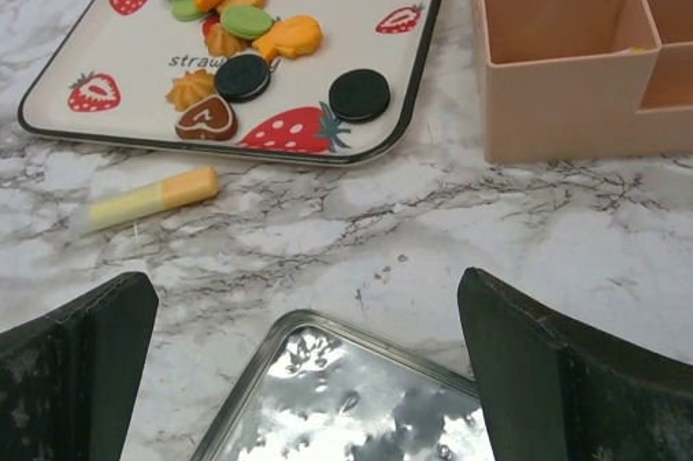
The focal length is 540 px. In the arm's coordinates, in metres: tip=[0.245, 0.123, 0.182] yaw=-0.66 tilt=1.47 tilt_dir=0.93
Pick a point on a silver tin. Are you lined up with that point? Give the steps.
Silver tin: pixel (343, 435)
Going straight down, the gripper lands at: (389, 422)
Error right in the image ≈ -0.026 m
Error up in the image ≈ -0.005 m
Image right, in the arm's axes = (cos(yaw), sin(yaw)) = (cos(-0.66), sin(-0.66)) = (0.790, -0.613)
Image up, in the arm's axes = (-sin(yaw), cos(yaw)) = (0.613, 0.790)
Move = error right × image right + error up × image up = -0.026 × (0.790, -0.613) + (-0.005) × (0.613, 0.790) = (-0.024, 0.012) m
New position = tip + move = (0.245, 0.123) + (-0.024, 0.012) = (0.221, 0.135) m
Length of the move = √((-0.024)² + 0.012²) = 0.027 m
Lined up (within 0.02 m)? 0.027 ≥ 0.02, so no
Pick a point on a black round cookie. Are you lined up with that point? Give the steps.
Black round cookie: pixel (362, 90)
Going straight down, the gripper lands at: (389, 422)
Error right in the image ≈ 0.002 m
Error up in the image ≈ 0.229 m
Image right, in the arm's axes = (cos(yaw), sin(yaw)) = (cos(-0.66), sin(-0.66)) = (0.790, -0.613)
Image up, in the arm's axes = (-sin(yaw), cos(yaw)) = (0.613, 0.790)
Move = error right × image right + error up × image up = 0.002 × (0.790, -0.613) + 0.229 × (0.613, 0.790) = (0.142, 0.180) m
New position = tip + move = (0.245, 0.123) + (0.142, 0.180) = (0.387, 0.303) m
Length of the move = √(0.142² + 0.180²) = 0.229 m
Lined up (within 0.02 m)? 0.229 ≥ 0.02, so no
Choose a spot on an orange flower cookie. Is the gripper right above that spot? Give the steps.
Orange flower cookie: pixel (195, 86)
Going straight down, the gripper lands at: (389, 422)
Error right in the image ≈ -0.136 m
Error up in the image ≈ 0.269 m
Image right, in the arm's axes = (cos(yaw), sin(yaw)) = (cos(-0.66), sin(-0.66)) = (0.790, -0.613)
Image up, in the arm's axes = (-sin(yaw), cos(yaw)) = (0.613, 0.790)
Move = error right × image right + error up × image up = -0.136 × (0.790, -0.613) + 0.269 × (0.613, 0.790) = (0.057, 0.296) m
New position = tip + move = (0.245, 0.123) + (0.057, 0.296) = (0.302, 0.419) m
Length of the move = √(0.057² + 0.296²) = 0.301 m
Lined up (within 0.02 m)? 0.301 ≥ 0.02, so no
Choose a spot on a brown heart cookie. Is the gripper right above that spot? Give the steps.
Brown heart cookie: pixel (210, 121)
Going straight down, the gripper lands at: (389, 422)
Error right in the image ≈ -0.118 m
Error up in the image ≈ 0.227 m
Image right, in the arm's axes = (cos(yaw), sin(yaw)) = (cos(-0.66), sin(-0.66)) = (0.790, -0.613)
Image up, in the arm's axes = (-sin(yaw), cos(yaw)) = (0.613, 0.790)
Move = error right × image right + error up × image up = -0.118 × (0.790, -0.613) + 0.227 × (0.613, 0.790) = (0.046, 0.252) m
New position = tip + move = (0.245, 0.123) + (0.046, 0.252) = (0.291, 0.375) m
Length of the move = √(0.046² + 0.252²) = 0.256 m
Lined up (within 0.02 m)? 0.256 ≥ 0.02, so no
